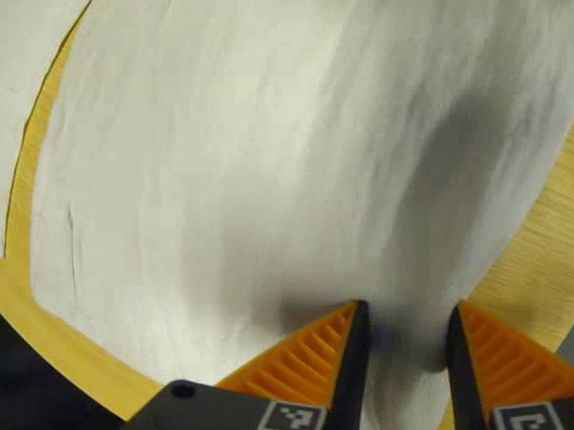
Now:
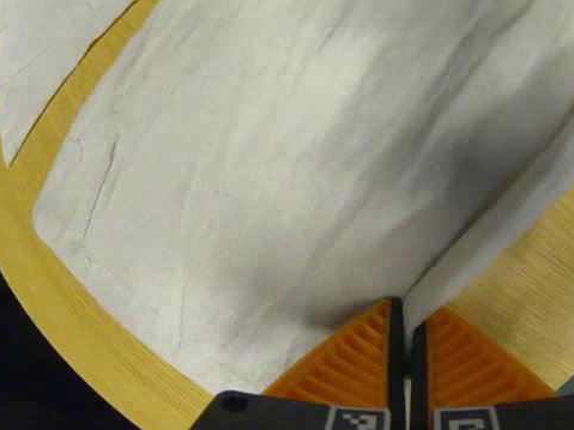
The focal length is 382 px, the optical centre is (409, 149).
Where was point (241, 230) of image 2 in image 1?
[197, 262]
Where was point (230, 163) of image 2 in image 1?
[167, 202]
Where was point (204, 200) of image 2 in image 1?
[157, 242]
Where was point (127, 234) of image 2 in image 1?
[108, 289]
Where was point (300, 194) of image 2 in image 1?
[235, 217]
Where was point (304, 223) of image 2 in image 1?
[248, 243]
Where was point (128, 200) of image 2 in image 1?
[98, 258]
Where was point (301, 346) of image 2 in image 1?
hidden
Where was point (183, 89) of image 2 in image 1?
[108, 142]
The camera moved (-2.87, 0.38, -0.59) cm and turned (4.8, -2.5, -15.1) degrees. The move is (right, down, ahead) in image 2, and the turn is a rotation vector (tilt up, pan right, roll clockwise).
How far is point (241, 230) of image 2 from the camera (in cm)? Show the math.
Match in image 1: (197, 262)
Lens distortion: too large to triangulate
Depth ≈ 15.0 cm
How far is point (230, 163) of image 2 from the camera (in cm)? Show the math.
Match in image 1: (167, 202)
Lens distortion: too large to triangulate
Depth ≈ 15.4 cm
